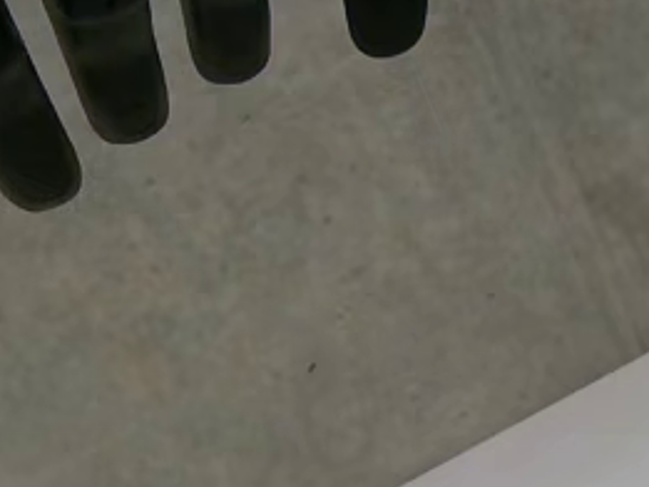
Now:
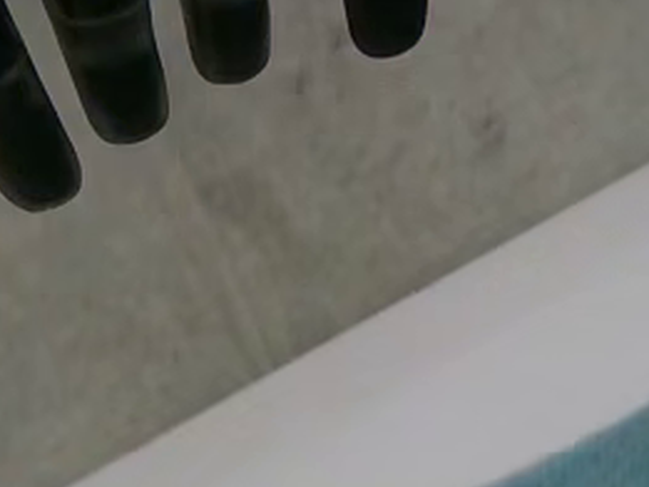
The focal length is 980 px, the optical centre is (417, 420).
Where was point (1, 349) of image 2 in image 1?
[422, 332]
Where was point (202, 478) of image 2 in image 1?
[595, 443]
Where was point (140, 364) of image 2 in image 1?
[530, 346]
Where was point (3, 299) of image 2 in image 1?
[425, 291]
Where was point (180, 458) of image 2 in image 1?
[569, 427]
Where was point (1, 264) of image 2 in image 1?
[425, 262]
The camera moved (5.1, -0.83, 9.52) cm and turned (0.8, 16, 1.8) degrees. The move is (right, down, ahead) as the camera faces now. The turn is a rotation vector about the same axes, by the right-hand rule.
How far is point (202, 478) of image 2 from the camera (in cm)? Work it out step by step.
Match in image 1: (595, 443)
Lens distortion: small
With the camera's turn undone = (595, 443) rotated by (-0.8, -16, -1.8) degrees = (320, 455)
Parallax in x = 320 − 202 = 118 px
Pixels from centre = 320 − 417 = -97 px
Depth = (focal length × move right − pixels from centre × move ahead) ÷ parallax = (980 × 5.1 − (-97) × 9.52) ÷ 118 = (4998 − (-923.44)) ÷ 118 = 5921.44 ÷ 118 = 50.2 cm
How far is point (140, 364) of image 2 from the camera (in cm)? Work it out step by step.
Match in image 1: (530, 346)
Lens distortion: small
With the camera's turn undone = (530, 346) rotated by (-0.8, -16, -1.8) degrees = (252, 360)
Parallax in x = 252 − 140 = 112 px
Pixels from centre = 252 − 417 = -165 px
Depth = (focal length × move right − pixels from centre × move ahead) ÷ parallax = (980 × 5.1 − (-165) × 9.52) ÷ 112 = (4998 − (-1570.8)) ÷ 112 = 6568.8 ÷ 112 = 58.6 cm
